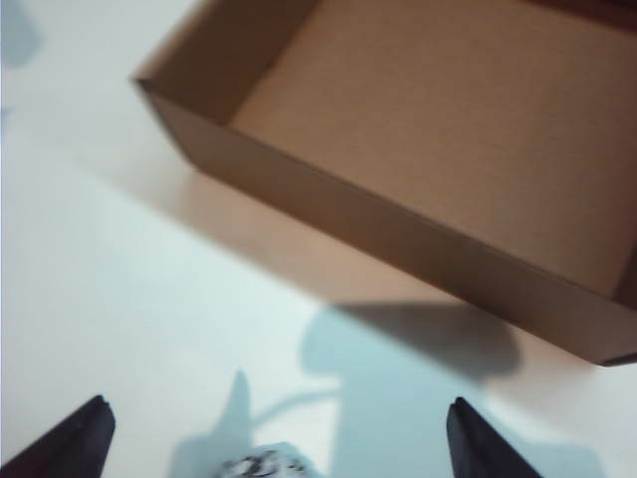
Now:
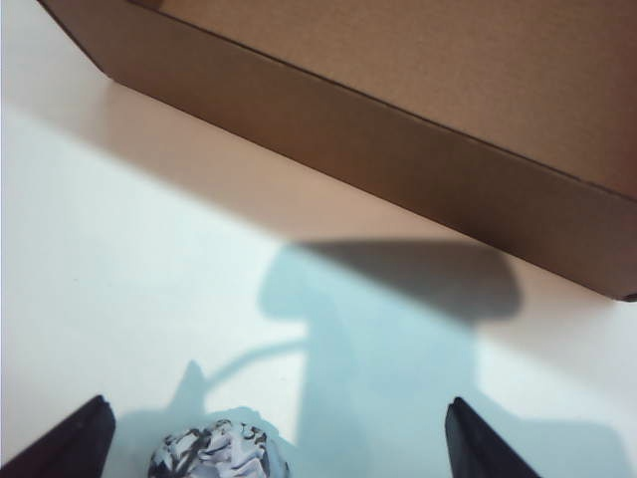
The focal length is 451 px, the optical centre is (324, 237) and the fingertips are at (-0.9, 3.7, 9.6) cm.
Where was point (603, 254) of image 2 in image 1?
[577, 327]
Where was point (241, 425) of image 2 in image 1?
[285, 456]
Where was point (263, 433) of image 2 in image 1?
[302, 464]
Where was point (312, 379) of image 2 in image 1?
[344, 423]
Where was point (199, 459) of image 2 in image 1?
out of view
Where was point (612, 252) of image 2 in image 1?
[583, 326]
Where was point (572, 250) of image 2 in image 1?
[556, 323]
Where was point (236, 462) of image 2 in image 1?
out of view
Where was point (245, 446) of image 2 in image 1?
[288, 473]
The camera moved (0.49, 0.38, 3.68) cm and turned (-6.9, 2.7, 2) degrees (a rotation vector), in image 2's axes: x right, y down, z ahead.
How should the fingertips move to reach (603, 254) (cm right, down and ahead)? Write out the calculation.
Match in image 1: (577, 327)
Lens distortion: small
Without the rotation = (577, 327) rotated by (6.9, -2.7, -2) degrees = (548, 262)
Shift in x = 548 - 603 = -55 px
Pixels from centre = 548 - 324 = 224 px
Depth = (focal length * move right - pixels from centre * move ahead) / shift = (451 * 0.49 - 224 * 3.68) / (-55) = (220.99 - 824.32) / (-55) = -603.33 / (-55) = 11.0 cm
Right of the camera = (x - centre x) * depth / focal length = (603 - 324) * 11.0 / 451 = 6.8 cm
Down from the camera = (y - centre y) * depth / focal length = (254 - 237) * 11.0 / 451 = 0.4 cm
Offset = (right, down, depth) - fingertips = (6.8, 0.4, 11.0) - (-0.9, 3.7, 9.6) = (7.7, -3.3, 1.4) cm
Between the fingers? no
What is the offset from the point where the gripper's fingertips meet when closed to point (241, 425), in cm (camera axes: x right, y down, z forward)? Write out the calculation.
Match in image 1: (285, 456)
Lens distortion: small
Without the rotation = (285, 456) rotated by (6.9, -2.7, -2) degrees = (272, 395)
Shift in x = 272 - 241 = 31 px
Pixels from centre = 272 - 324 = -52 px
Depth = (focal length * move right - pixels from centre * move ahead) / shift = (451 * 0.49 - (-52) * 3.68) / 31 = (220.99 - (-191.36)) / 31 = 412.35 / 31 = 13.3 cm
Right of the camera = (x - centre x) * depth / focal length = (241 - 324) * 13.3 / 451 = -2.4 cm
Down from the camera = (y - centre y) * depth / focal length = (425 - 237) * 13.3 / 451 = 5.5 cm
Offset = (right, down, depth) - fingertips = (-2.4, 5.5, 13.3) - (-0.9, 3.7, 9.6) = (-1.5, 1.8, 3.7) cm
Between the fingers? no
